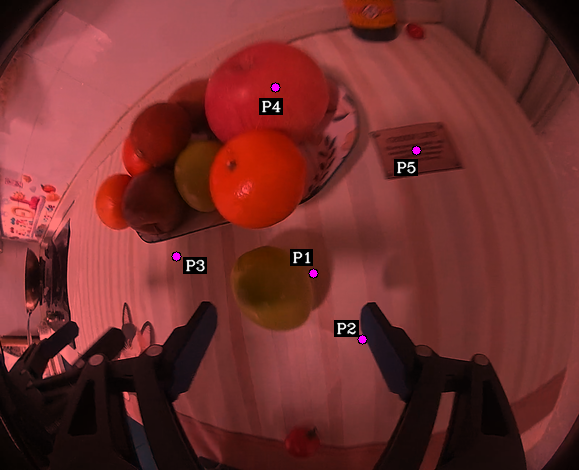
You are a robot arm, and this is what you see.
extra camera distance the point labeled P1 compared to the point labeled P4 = 5.5 centimeters
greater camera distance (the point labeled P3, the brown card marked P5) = The point labeled P3
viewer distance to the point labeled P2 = 15.1 centimeters
